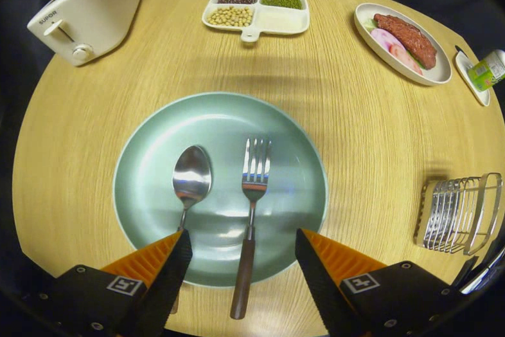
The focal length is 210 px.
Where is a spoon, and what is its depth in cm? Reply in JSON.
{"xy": [191, 177], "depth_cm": 19.8}
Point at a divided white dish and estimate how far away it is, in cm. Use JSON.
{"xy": [256, 13], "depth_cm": 24.8}
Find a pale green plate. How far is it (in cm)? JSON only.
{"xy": [148, 168], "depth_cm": 20.5}
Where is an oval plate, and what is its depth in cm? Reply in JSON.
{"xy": [403, 42], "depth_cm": 22.4}
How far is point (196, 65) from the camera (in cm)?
24.5
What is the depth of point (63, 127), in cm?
23.3
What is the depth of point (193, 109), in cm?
20.6
